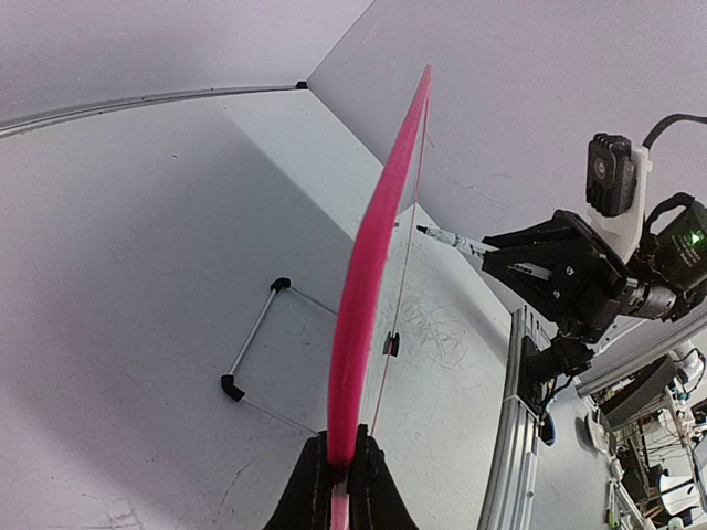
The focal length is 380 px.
Input: After the wrist spins the camera 180 degrees about its viewing axis, where does the marker near (467,245) appear, right or left?
A: left B: right
Output: A
Input: If a sensor reports each object's distance from the lens in meters, which reading would be higher, the pink strip near (365,278) or the marker near (467,245)?
A: the marker B: the pink strip
Output: A
Input: Is the horizontal gap from the marker near (467,245) to the left edge bigger than half the image width?
A: no B: yes
Output: B
